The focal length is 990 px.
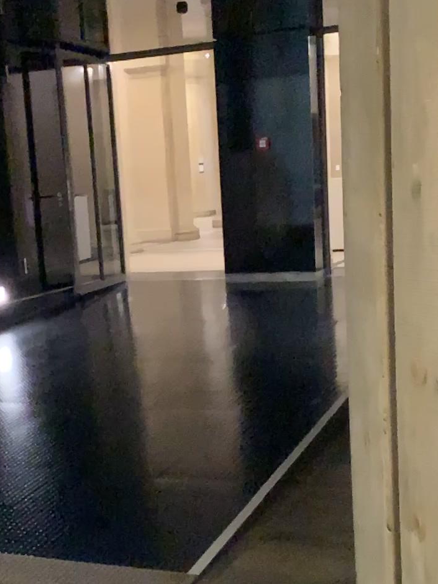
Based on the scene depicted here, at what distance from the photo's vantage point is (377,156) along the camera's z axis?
1.54 metres

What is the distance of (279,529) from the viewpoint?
4.37m

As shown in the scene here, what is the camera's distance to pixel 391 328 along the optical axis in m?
1.55

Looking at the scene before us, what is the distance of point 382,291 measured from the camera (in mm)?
1565

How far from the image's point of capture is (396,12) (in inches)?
56.6

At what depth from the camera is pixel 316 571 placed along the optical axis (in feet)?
12.8
